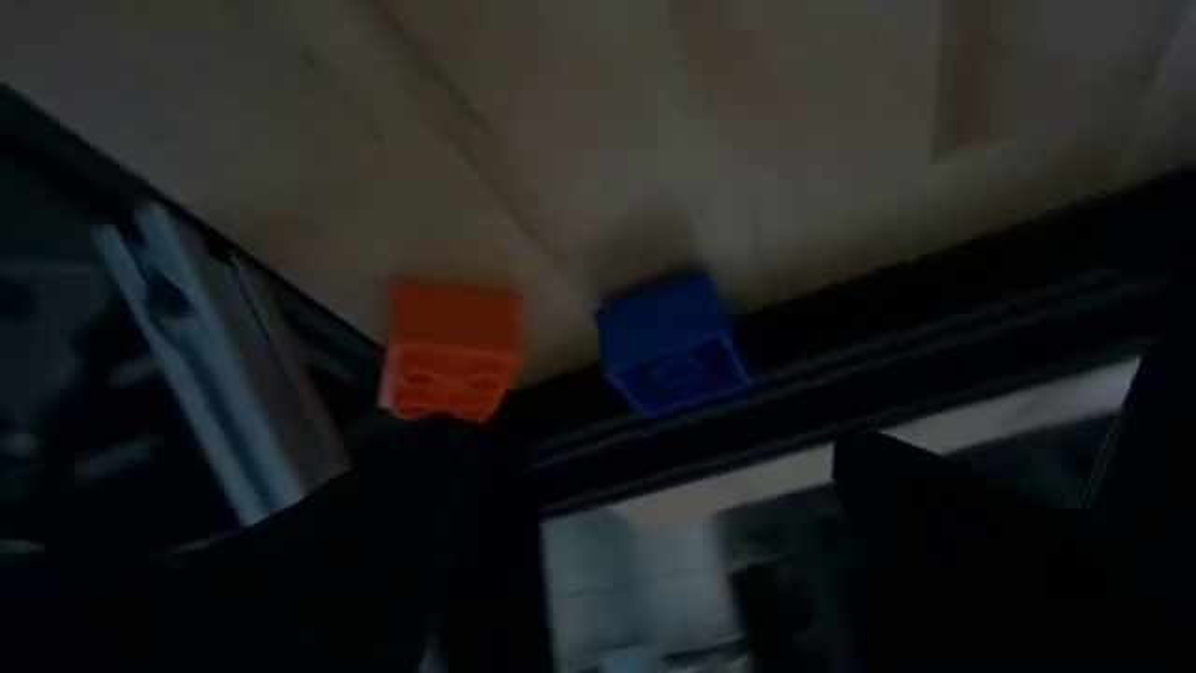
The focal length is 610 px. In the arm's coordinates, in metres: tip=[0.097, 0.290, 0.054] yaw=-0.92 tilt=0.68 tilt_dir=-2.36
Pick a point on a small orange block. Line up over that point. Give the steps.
Small orange block: pixel (455, 339)
Where the gripper would land: (624, 210)
Gap right in the picture ≈ -0.043 m
Gap up in the picture ≈ -0.024 m
Picture right, in the arm's axes = (cos(yaw), sin(yaw)) = (cos(-0.92), sin(-0.92)) = (0.606, -0.796)
Picture up, in the arm's axes = (-sin(yaw), cos(yaw)) = (0.796, 0.606)
Move = gap right * picture right + gap up * picture up = -0.043 * (0.606, -0.796) + (-0.024) * (0.796, 0.606) = (-0.045, 0.020) m
Target = tip + move = (0.097, 0.290) + (-0.045, 0.020) = (0.052, 0.310) m
Length of the move = sqrt((-0.045)^2 + 0.020^2) = 0.049 m
Lined up before moving (within 0.02 m)? 0.049 >= 0.02, so no
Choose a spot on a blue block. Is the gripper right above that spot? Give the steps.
Blue block: pixel (669, 357)
Where the gripper would land: (624, 210)
Gap right in the picture ≈ 0.011 m
Gap up in the picture ≈ -0.040 m
Picture right, in the arm's axes = (cos(yaw), sin(yaw)) = (cos(-0.92), sin(-0.92)) = (0.606, -0.796)
Picture up, in the arm's axes = (-sin(yaw), cos(yaw)) = (0.796, 0.606)
Move = gap right * picture right + gap up * picture up = 0.011 * (0.606, -0.796) + (-0.040) * (0.796, 0.606) = (-0.025, -0.033) m
Target = tip + move = (0.097, 0.290) + (-0.025, -0.033) = (0.072, 0.257) m
Length of the move = sqrt((-0.025)^2 + (-0.033)^2) = 0.041 m
Lined up (within 0.02 m)? 0.041 >= 0.02, so no
